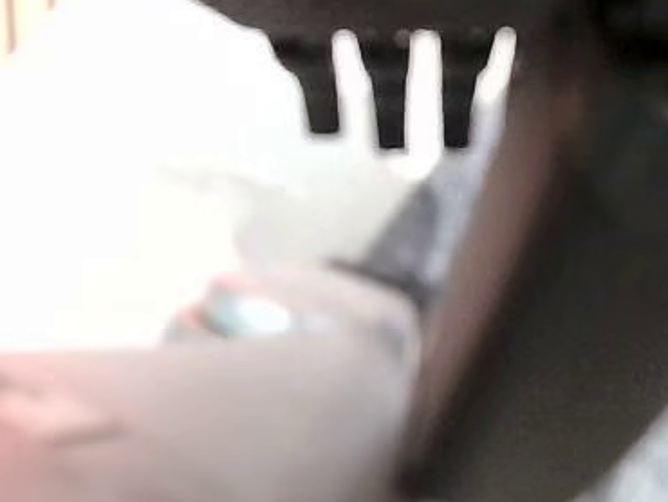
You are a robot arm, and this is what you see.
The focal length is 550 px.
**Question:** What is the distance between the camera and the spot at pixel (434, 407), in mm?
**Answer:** 101 mm.

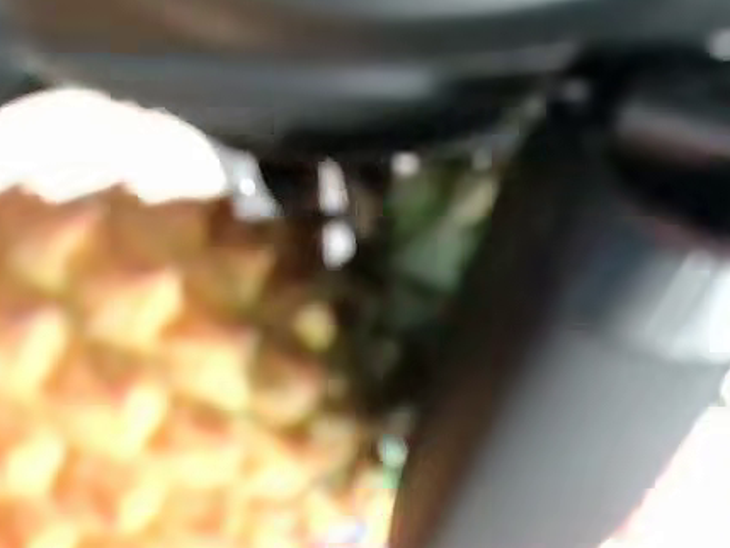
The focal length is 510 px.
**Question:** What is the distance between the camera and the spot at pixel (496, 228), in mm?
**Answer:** 61 mm.

